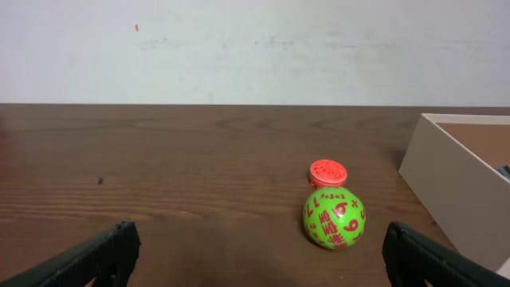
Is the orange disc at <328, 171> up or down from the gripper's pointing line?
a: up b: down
b
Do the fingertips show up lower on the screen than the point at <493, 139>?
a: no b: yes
b
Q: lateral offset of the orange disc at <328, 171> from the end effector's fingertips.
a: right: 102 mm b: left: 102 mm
a
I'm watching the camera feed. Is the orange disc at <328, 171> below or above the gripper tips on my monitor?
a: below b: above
b
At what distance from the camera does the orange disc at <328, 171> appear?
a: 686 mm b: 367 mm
b
